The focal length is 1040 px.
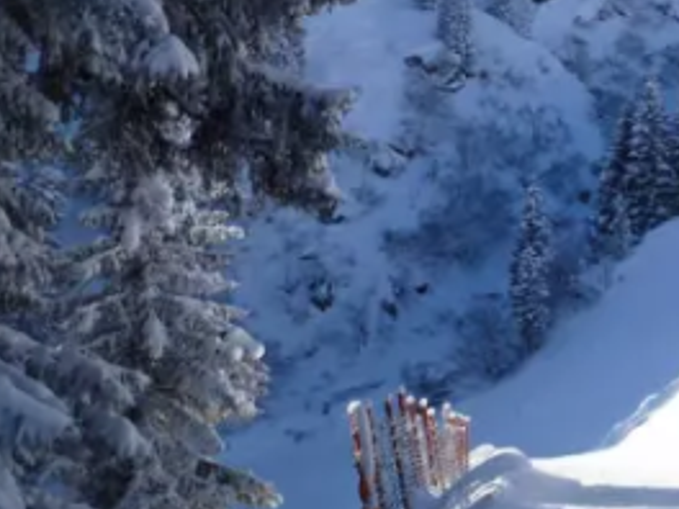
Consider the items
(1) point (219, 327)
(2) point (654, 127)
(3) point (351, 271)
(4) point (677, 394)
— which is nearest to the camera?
(1) point (219, 327)

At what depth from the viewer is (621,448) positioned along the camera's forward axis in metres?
29.1

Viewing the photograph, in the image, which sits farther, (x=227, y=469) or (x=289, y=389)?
(x=289, y=389)

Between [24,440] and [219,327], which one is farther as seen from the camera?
[219,327]

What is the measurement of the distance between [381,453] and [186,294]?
5.60 metres

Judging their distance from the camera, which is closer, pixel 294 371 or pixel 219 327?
pixel 219 327

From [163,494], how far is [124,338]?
6.70ft

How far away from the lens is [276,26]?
21.1 feet

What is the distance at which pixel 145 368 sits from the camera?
14034 millimetres

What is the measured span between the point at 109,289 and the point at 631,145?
56.5 m

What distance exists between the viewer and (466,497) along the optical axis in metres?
9.94

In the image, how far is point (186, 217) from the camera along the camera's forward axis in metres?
14.6

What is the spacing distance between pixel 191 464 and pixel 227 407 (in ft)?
2.71

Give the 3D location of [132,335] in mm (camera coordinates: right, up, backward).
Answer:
(-2533, -998, -13913)

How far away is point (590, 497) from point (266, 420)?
55.5 meters

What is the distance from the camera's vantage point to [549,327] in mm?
59774

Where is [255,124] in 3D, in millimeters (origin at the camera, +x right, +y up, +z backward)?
(-491, 795, -6492)

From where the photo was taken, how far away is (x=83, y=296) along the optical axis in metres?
14.3

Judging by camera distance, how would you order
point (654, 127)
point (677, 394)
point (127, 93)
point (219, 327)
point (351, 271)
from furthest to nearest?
point (351, 271) > point (654, 127) > point (677, 394) > point (219, 327) > point (127, 93)

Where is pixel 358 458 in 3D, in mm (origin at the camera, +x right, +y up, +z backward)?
(179, -1629, -8555)

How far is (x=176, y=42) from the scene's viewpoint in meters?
4.80

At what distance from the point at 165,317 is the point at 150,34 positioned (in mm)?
9401

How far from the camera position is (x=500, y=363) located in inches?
2560
